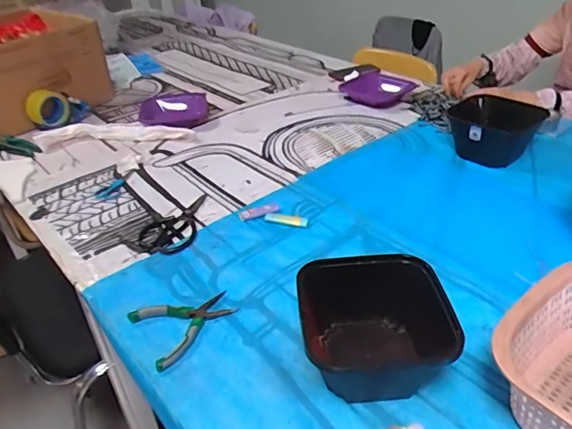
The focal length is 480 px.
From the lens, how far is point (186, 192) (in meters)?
1.10

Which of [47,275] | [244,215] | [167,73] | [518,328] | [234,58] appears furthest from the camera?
[234,58]

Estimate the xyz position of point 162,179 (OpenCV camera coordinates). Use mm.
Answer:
(-314, -88, 1221)

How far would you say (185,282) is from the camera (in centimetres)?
82.2

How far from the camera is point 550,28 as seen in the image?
5.177 ft

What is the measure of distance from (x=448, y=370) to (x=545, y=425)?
13.0cm

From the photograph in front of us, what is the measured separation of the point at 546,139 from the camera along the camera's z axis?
1.19 metres

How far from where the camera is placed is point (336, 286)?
667mm

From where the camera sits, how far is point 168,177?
1.23 meters

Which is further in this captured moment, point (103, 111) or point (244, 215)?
point (103, 111)

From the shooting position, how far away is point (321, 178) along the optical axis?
1102 mm

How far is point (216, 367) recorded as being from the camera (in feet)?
2.17

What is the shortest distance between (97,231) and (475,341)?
2.432 ft

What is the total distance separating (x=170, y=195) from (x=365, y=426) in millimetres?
699

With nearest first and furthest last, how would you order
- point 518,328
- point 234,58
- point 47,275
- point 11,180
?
point 518,328
point 11,180
point 47,275
point 234,58

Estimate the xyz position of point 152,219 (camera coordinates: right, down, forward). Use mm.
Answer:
(-277, 11, 995)

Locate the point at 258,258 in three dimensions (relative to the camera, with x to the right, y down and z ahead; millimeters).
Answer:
(-50, 79, 851)

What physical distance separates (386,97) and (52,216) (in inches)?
40.15

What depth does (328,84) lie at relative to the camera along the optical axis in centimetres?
171.7

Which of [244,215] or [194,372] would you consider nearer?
[194,372]

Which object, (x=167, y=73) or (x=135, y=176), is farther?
(x=167, y=73)

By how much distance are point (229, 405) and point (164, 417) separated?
8.7 centimetres

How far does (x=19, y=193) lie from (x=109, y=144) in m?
0.33
